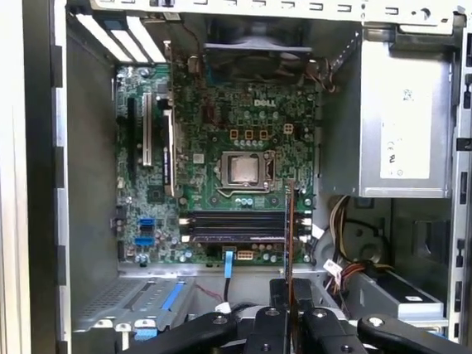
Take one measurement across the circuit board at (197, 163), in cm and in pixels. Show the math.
True size ≈ 24.4 cm
Endpoints: (117, 161), (313, 168)
Size in pixels = √((313 - 117)² + (168 - 161)²) = 196 px
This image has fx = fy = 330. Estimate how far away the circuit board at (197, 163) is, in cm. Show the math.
Depth = focal length × true size / size in pixels = 330 × 24.4 / 196 = 41.1 cm
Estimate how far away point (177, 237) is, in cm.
41.1
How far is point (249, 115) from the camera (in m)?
0.406
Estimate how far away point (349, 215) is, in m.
0.431
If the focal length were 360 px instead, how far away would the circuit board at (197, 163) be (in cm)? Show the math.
Depth = focal length × true size / size in pixels = 360 × 24.4 / 196 = 44.8 cm
